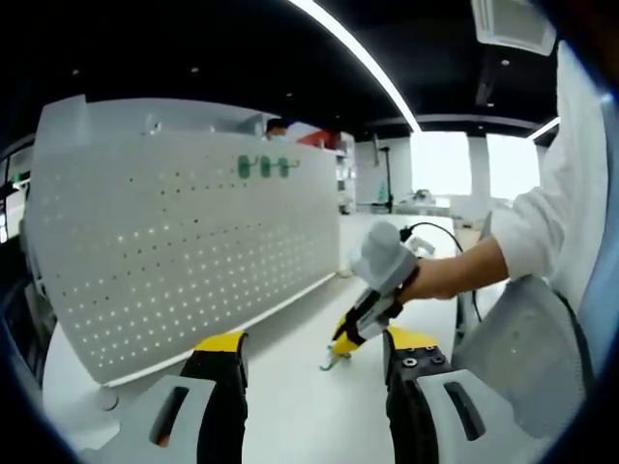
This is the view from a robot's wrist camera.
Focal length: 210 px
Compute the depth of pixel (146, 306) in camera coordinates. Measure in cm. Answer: I'd say 22.4 cm.
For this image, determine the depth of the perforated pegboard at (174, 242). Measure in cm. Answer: It's roughly 26.4 cm from the lens.
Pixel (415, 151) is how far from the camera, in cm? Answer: That's 449.6 cm.
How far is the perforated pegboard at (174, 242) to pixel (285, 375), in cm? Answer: Estimated: 26.4 cm.
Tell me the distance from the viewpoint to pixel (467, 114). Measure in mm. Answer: Roughly 2860 mm.
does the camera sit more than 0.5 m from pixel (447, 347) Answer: No
